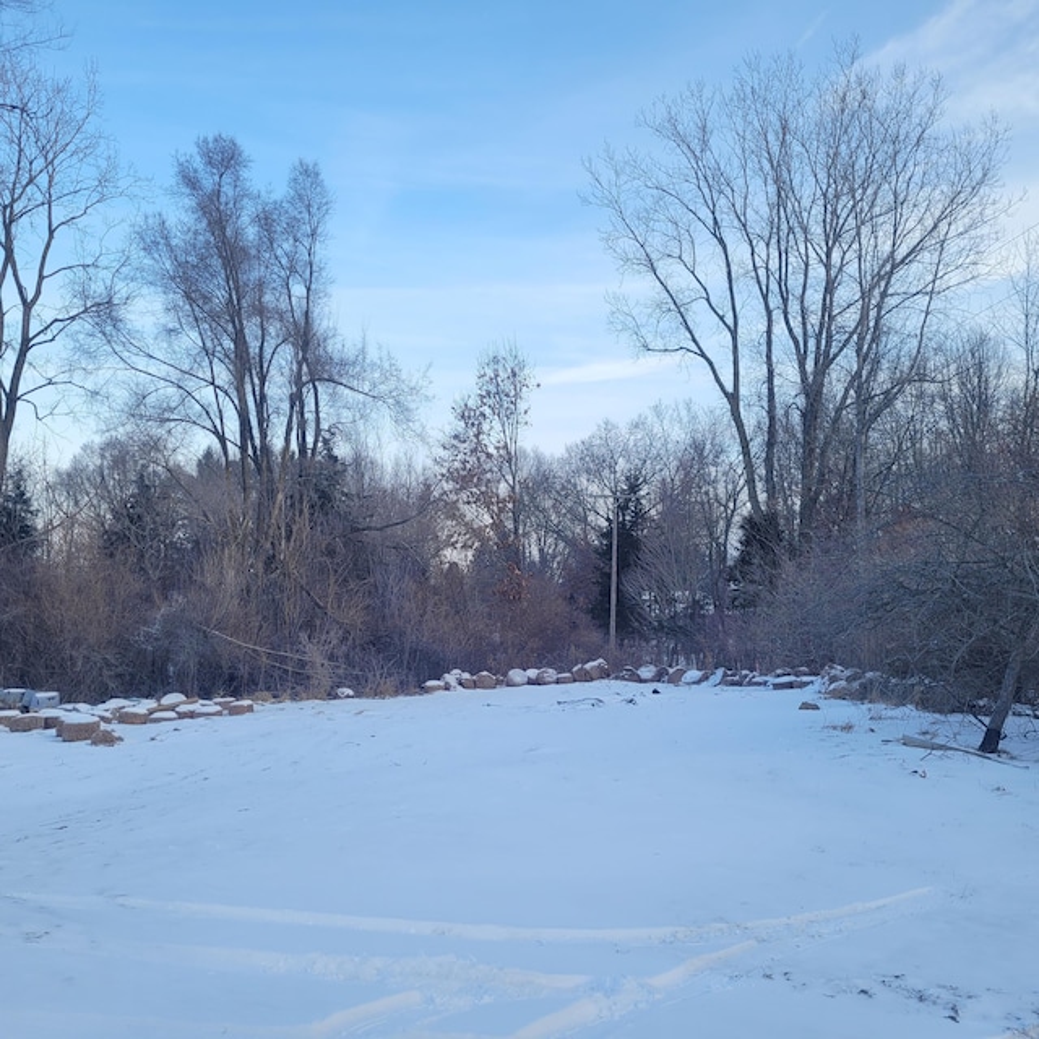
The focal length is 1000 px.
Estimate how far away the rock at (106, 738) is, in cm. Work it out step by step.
Endpoints: (90, 739), (123, 740)
True size: about 38.8 cm
Apparent size = sqrt((123 - 90)^2 + (740 - 739)^2) = 33 px
Distance from the camera = focal length * true size / apparent size = 1000 * 38.8 / 33 = 1175.8 cm
